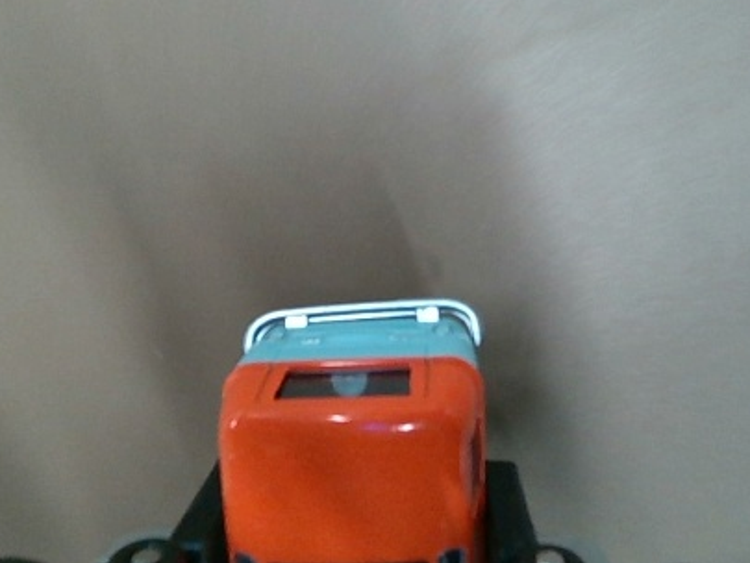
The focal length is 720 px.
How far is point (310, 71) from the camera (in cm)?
18.2
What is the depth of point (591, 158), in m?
0.184
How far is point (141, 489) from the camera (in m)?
0.202
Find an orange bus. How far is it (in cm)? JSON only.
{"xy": [350, 432], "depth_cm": 12.1}
